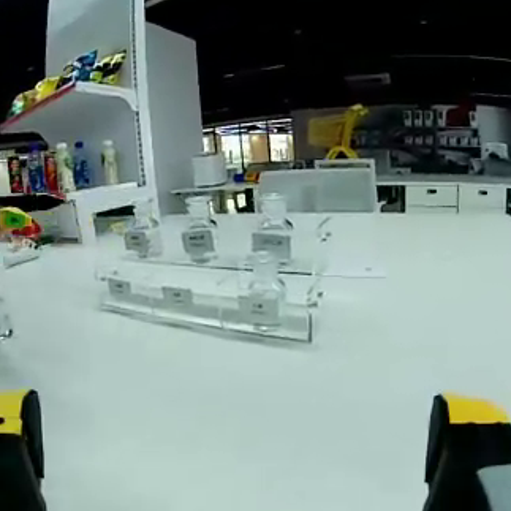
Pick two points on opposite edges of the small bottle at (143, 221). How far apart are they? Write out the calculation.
True size ≈ 9.1 cm
Endpoints: (143, 201), (143, 257)
Size in pixels = 257 - 201 = 56 px
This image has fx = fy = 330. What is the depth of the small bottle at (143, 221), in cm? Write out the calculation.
Distance from the camera = focal length * true size / size in pixels = 330 * 9.1 / 56 = 53.6 cm
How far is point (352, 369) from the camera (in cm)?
29.9
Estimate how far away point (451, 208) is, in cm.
203.3
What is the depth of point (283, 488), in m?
0.176
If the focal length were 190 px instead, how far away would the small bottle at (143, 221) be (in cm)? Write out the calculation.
Distance from the camera = focal length * true size / size in pixels = 190 * 9.1 / 56 = 30.9 cm
